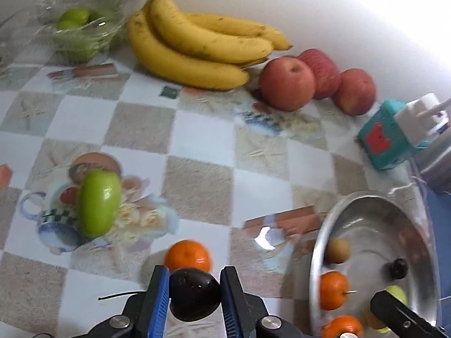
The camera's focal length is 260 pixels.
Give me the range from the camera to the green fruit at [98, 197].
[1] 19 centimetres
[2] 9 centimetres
1
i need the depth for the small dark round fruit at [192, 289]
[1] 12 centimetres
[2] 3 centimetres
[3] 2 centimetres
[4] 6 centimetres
1
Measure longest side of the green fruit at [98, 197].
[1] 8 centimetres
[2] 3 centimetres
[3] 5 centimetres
3
